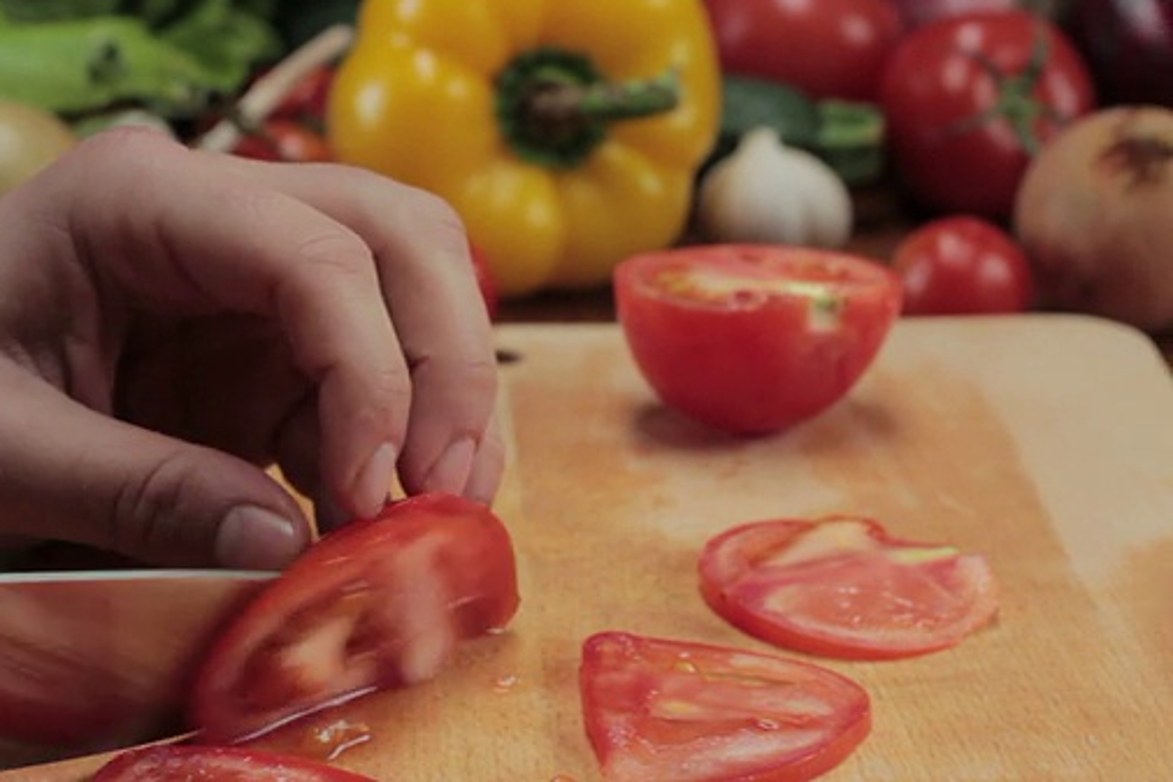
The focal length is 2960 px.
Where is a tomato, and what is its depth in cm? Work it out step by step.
Position in the image: (358, 616)
Endpoints: (191, 711), (505, 532)
Size in the image = sqrt((505 - 191)^2 + (711 - 532)^2) = 361 px
True size ≈ 6.3 cm
Depth = focal length * true size / size in the image = 2960 * 6.3 / 361 = 51.7 cm
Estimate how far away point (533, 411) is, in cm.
62.7
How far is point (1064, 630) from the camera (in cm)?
54.1
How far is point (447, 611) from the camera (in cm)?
52.9
